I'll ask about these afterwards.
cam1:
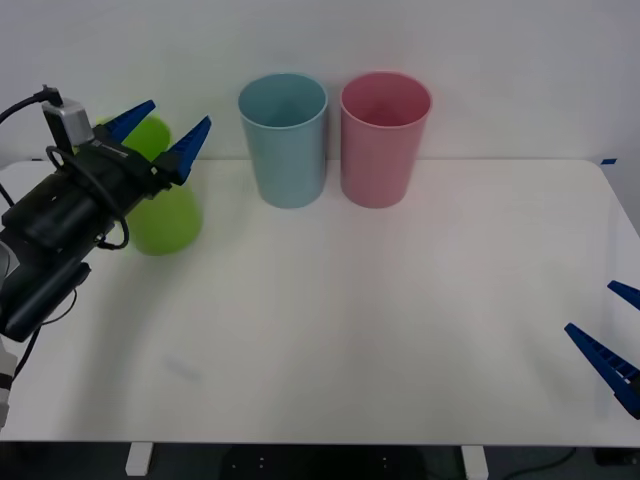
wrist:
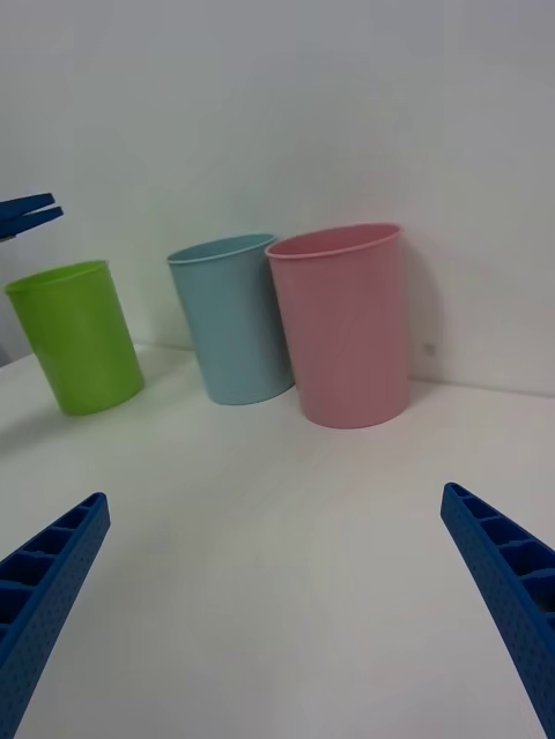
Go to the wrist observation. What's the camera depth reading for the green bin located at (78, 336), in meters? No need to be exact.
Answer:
Roughly 0.68 m
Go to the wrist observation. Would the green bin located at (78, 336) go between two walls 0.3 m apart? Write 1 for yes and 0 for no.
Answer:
1
